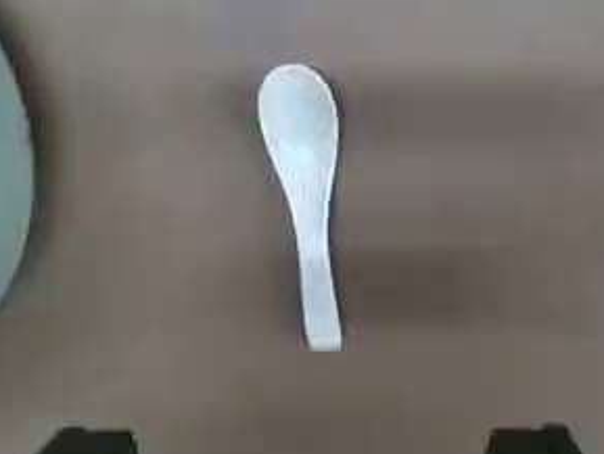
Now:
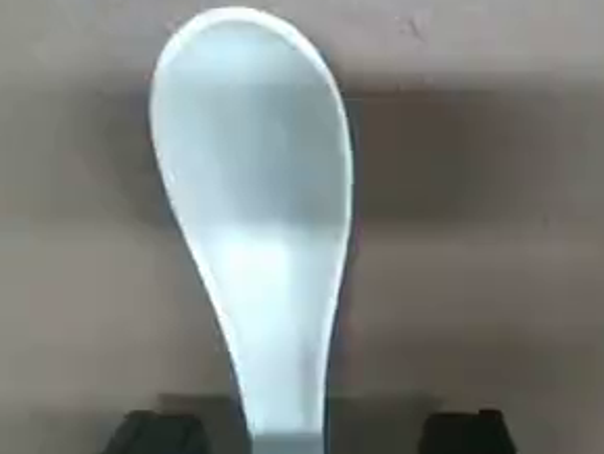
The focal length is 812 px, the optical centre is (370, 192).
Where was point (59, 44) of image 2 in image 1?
[218, 74]
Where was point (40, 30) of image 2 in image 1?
[211, 68]
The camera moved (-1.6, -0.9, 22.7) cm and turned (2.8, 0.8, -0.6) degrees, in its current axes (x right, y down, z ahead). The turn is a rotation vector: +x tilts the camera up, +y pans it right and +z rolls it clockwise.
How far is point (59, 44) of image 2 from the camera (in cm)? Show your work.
Same point in image 1: (218, 74)
Lens distortion: small
Without the rotation = (218, 74) rotated by (-2.8, -0.8, 0.6) degrees = (208, 112)
Parallax in x = 208 - 59 = 149 px
Pixels from centre = 208 - 370 = -162 px
Depth = (focal length * move right - pixels from centre * move ahead) / parallax = (812 * (-1.6) - (-162) * 22.7) / 149 = (-1299.2 - (-3677.4)) / 149 = 2378.2 / 149 = 16.0 cm
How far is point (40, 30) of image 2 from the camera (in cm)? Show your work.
Same point in image 1: (211, 68)
Lens distortion: small
Without the rotation = (211, 68) rotated by (-2.8, -0.8, 0.6) degrees = (201, 106)
Parallax in x = 201 - 40 = 161 px
Pixels from centre = 201 - 370 = -169 px
Depth = (focal length * move right - pixels from centre * move ahead) / parallax = (812 * (-1.6) - (-169) * 22.7) / 161 = (-1299.2 - (-3836.3)) / 161 = 2537.1 / 161 = 15.8 cm
